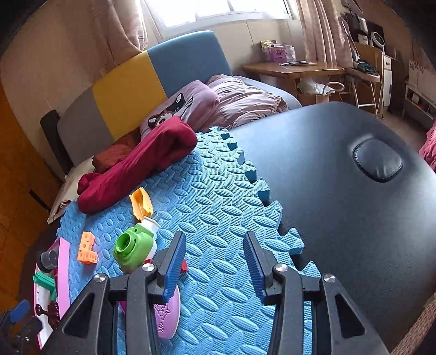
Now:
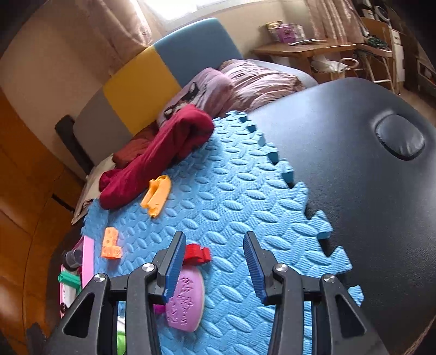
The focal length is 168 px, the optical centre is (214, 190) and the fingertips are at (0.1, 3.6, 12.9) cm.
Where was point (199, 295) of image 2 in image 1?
[176, 303]
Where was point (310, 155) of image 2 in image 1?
[287, 175]
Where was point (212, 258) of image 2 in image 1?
[188, 268]
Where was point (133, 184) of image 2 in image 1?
[112, 190]
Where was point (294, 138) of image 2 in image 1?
[274, 158]
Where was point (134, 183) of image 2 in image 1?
[113, 189]
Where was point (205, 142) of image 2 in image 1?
[186, 155]
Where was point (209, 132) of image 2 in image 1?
[191, 146]
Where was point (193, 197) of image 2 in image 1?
[171, 209]
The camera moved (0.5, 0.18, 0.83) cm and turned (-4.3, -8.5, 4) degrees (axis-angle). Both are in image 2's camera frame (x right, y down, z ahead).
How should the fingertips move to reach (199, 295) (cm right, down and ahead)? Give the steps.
Same point in image 1: (176, 303)
Lens distortion: too large to triangulate
Estimated depth ~ 14.1 cm
Right of the camera ~ -1.4 cm
Down from the camera ~ 10.2 cm
From the fingertips = (right, down, depth) - fingertips = (-1.4, 10.2, 14.1) - (0.1, 3.6, 12.9) = (-1.5, 6.6, 1.2) cm
Is that point where the fingertips would close? no
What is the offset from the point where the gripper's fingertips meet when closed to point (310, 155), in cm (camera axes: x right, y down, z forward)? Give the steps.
Same point in image 1: (287, 175)
Lens distortion: too large to triangulate
Estimated depth ~ 20.7 cm
Right of the camera ~ 13.7 cm
Down from the camera ~ -5.0 cm
From the fingertips = (right, down, depth) - fingertips = (13.7, -5.0, 20.7) - (0.1, 3.6, 12.9) = (13.6, -8.6, 7.8) cm
Is that point where the fingertips would close? no
